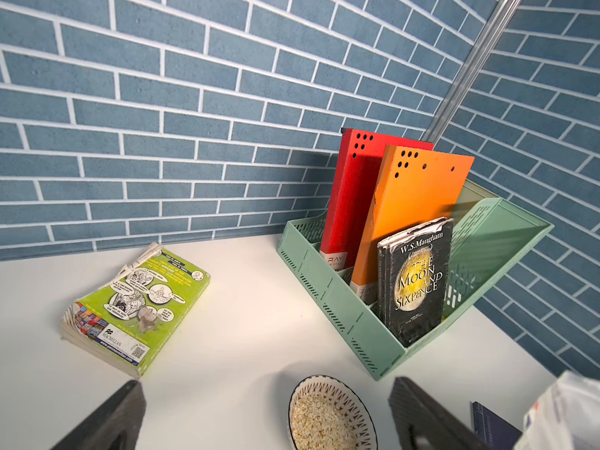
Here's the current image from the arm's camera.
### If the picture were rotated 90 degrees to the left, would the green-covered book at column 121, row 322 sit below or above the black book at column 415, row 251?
below

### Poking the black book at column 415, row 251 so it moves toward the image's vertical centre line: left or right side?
right

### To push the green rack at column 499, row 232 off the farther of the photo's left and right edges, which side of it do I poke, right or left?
right

